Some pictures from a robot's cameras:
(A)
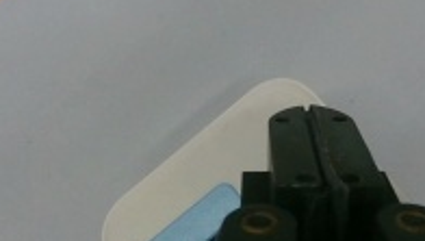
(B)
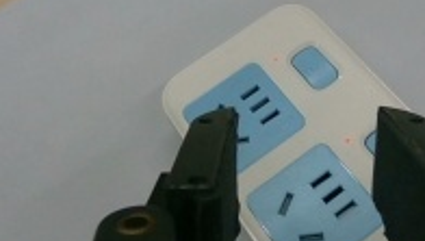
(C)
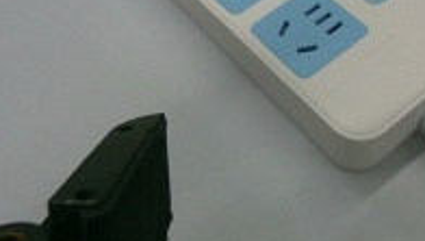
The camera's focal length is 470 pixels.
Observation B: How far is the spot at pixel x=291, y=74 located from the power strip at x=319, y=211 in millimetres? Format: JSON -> {"answer_mm": 53}
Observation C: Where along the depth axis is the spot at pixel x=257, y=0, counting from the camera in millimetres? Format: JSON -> {"answer_mm": 192}
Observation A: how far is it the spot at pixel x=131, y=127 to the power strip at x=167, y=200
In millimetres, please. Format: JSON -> {"answer_mm": 51}
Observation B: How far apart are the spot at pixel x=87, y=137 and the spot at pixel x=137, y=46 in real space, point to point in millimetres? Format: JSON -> {"answer_mm": 50}
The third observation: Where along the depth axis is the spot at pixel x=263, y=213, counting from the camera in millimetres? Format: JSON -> {"answer_mm": 180}
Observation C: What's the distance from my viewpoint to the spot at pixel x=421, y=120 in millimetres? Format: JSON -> {"answer_mm": 164}
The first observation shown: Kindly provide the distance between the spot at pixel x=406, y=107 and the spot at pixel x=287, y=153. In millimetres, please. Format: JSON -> {"answer_mm": 71}
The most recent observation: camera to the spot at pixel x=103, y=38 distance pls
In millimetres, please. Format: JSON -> {"answer_mm": 241}
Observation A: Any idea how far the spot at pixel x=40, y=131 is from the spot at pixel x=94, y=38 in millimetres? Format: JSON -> {"answer_mm": 41}
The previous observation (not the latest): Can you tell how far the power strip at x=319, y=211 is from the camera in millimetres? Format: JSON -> {"answer_mm": 151}
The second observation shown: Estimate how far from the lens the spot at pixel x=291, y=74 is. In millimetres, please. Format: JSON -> {"answer_mm": 175}
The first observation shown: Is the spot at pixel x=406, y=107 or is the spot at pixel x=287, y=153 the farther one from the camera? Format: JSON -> {"answer": "spot at pixel x=406, y=107"}
